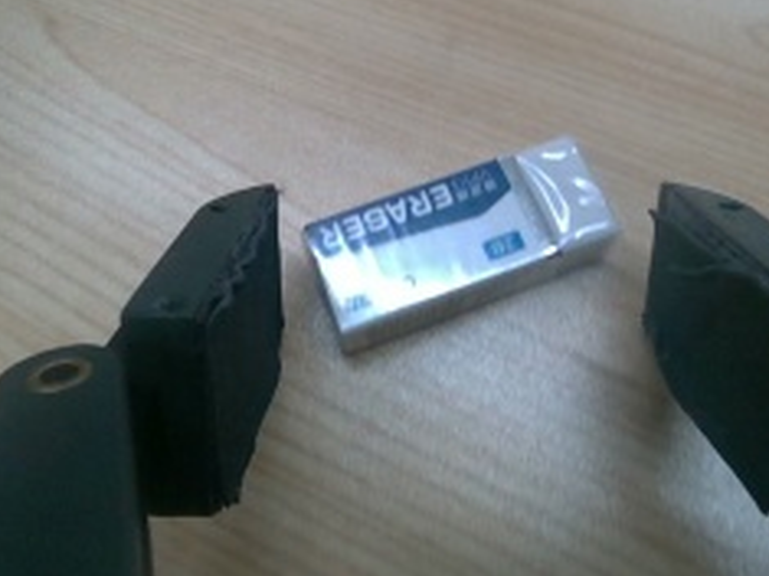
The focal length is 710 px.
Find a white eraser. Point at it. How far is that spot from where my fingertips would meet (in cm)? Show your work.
Where the fingertips would meet: at (460, 237), depth ≈ 11.2 cm
White eraser: at (456, 237), depth ≈ 10.4 cm
Forward = object depth − fingertip depth = 10.4 − 11.2 = -0.8 cm
Right of the fingertips ≈ -0.1 cm
Down from the fingertips ≈ 0.0 cm
Straight-line distance = √(forward² + right² + down²) = √((-0.8)² + (-0.1)² + 0.0²) = 0.8 cm
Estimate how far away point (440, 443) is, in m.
0.10
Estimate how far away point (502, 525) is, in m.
0.10
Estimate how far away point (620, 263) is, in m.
0.11
